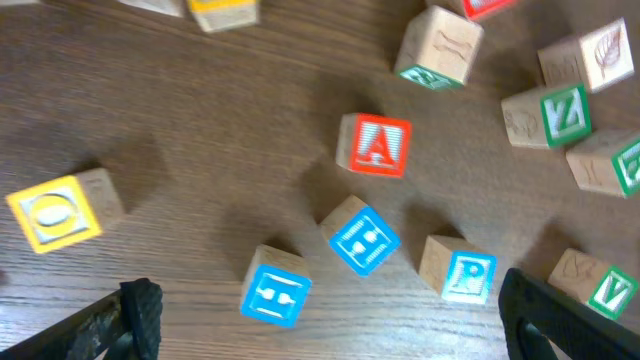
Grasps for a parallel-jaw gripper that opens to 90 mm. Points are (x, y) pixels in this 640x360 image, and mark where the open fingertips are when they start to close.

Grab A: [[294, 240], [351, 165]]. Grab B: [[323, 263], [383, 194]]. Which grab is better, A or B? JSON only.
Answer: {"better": "B", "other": "slips"}

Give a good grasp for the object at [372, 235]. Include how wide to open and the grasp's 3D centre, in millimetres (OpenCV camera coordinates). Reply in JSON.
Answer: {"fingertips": [[322, 259], [385, 199]], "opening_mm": 53, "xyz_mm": [20, 30, 199]}

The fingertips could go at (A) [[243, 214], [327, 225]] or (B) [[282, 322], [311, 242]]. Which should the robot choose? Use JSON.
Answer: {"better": "B", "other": "misses"}

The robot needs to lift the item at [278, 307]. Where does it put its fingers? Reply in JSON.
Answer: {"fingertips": [[232, 263], [315, 289]]}

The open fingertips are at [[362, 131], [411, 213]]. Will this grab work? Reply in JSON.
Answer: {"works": false, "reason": "finger_hits_object"}

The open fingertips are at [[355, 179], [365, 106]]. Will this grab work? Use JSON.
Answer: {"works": true}

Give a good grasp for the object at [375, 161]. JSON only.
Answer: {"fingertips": [[325, 97], [407, 182]]}

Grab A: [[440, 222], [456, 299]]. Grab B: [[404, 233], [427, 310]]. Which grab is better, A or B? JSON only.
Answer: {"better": "A", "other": "slips"}

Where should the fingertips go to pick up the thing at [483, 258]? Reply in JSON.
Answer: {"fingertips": [[393, 261], [497, 270]]}

